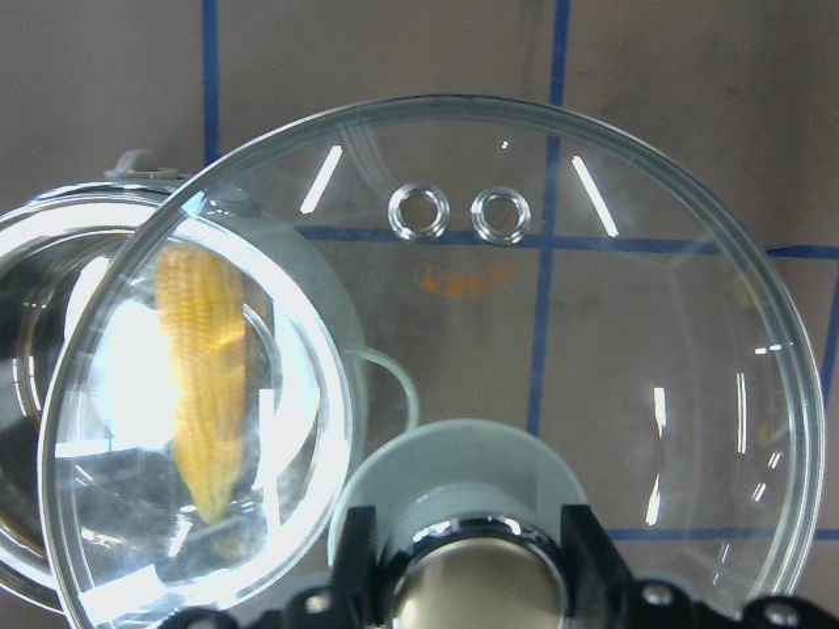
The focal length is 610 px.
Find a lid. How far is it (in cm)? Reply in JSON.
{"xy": [543, 281], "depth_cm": 44.3}
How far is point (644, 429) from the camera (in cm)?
41.8
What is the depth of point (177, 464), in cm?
26.9
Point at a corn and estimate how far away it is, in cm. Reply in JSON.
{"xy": [214, 385], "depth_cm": 28.1}
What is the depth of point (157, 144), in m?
0.426
